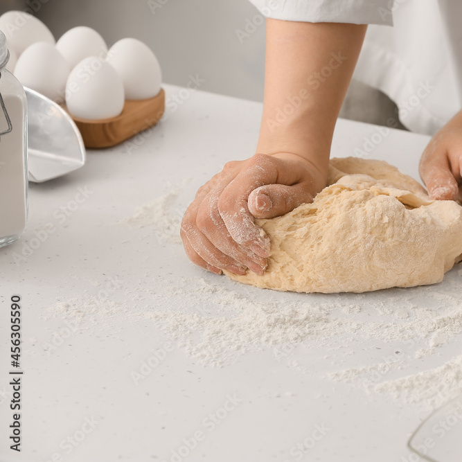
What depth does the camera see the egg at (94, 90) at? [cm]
92.8 cm
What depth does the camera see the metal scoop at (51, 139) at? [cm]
91.3 cm
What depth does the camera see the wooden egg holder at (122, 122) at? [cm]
94.5 cm
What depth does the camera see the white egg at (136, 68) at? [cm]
97.5 cm
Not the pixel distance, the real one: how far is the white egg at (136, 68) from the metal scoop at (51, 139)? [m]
0.115 m
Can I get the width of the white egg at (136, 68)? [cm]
3.9 cm
